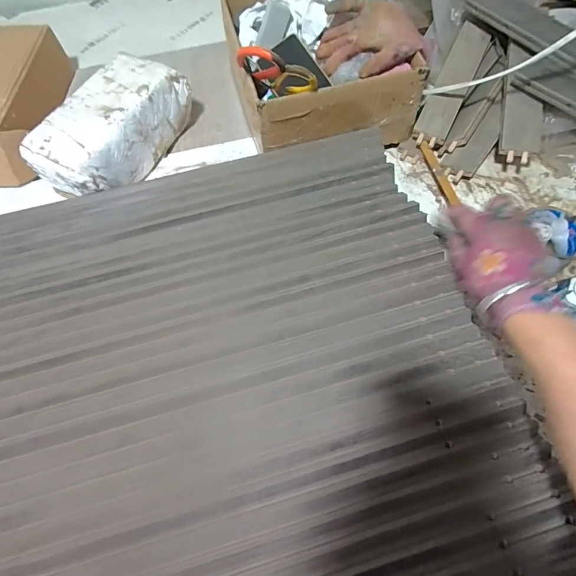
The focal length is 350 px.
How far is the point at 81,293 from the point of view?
16.39 inches

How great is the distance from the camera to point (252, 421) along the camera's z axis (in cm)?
35.0

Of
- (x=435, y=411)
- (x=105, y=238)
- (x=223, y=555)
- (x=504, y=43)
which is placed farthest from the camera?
(x=504, y=43)

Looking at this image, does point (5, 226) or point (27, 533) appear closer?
point (27, 533)

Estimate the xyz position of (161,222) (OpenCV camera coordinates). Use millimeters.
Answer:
(-167, -87, 457)

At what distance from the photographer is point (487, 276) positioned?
33.9 cm

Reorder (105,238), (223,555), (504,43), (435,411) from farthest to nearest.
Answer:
1. (504,43)
2. (105,238)
3. (435,411)
4. (223,555)

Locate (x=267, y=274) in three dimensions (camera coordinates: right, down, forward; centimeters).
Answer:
(-2.5, -1.7, 42.1)

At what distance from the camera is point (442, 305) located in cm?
40.2

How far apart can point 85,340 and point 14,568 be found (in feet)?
0.69

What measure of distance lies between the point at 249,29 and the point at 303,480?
0.65m

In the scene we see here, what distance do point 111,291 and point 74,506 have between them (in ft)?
0.73

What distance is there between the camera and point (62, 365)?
38.5 centimetres

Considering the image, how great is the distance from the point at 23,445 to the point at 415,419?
0.40m

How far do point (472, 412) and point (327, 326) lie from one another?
169mm

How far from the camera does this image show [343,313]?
0.40 metres

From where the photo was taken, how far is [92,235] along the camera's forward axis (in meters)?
0.45

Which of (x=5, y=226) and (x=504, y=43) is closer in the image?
(x=5, y=226)

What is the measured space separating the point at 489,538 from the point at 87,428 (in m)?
0.40

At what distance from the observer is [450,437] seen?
34.3 centimetres

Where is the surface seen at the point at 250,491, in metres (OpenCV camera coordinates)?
(-0.035, 0.192, 0.325)

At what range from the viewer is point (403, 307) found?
0.40m
